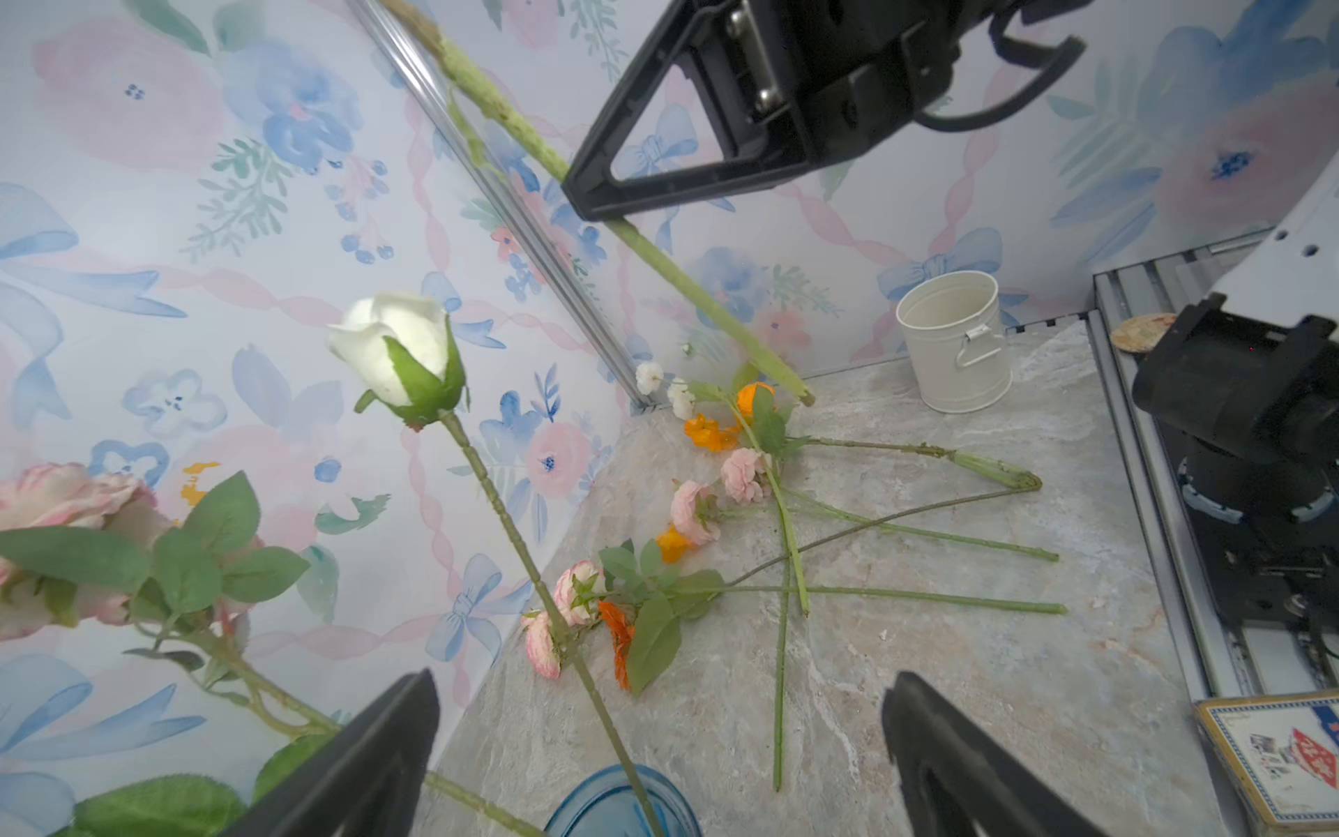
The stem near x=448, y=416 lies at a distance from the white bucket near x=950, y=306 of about 54.4 cm.
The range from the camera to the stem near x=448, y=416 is 22.9 cm.
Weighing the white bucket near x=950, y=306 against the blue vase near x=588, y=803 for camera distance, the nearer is the blue vase.
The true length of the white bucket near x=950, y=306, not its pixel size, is 14.5 cm.
